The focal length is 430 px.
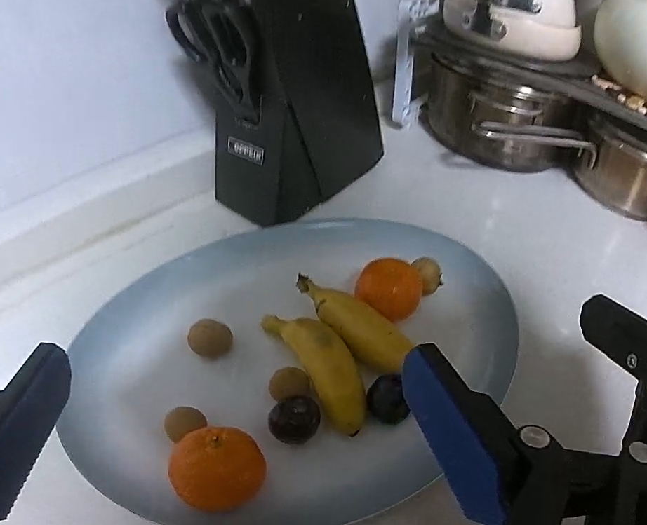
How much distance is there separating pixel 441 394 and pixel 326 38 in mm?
287

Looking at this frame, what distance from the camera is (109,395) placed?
0.238 m

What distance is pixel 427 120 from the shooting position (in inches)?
22.06

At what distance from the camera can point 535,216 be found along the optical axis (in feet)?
1.353

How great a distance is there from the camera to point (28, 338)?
27.1 centimetres

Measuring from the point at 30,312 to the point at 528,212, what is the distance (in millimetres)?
477

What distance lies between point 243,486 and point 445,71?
1.484 ft

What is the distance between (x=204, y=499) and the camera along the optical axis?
17.6 cm

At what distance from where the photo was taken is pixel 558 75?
0.378 m

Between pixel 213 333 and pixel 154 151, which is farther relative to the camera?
pixel 154 151

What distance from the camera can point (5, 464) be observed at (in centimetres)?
6.1

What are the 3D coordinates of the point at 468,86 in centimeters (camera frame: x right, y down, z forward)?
(16.8, -18.8, 43.3)

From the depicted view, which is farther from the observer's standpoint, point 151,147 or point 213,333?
point 151,147

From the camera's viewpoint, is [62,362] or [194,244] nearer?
[62,362]

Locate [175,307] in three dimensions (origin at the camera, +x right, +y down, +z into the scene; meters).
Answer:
(-0.104, 0.033, 0.295)

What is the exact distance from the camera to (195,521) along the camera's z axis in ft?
0.591

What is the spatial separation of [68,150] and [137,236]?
4.03 inches
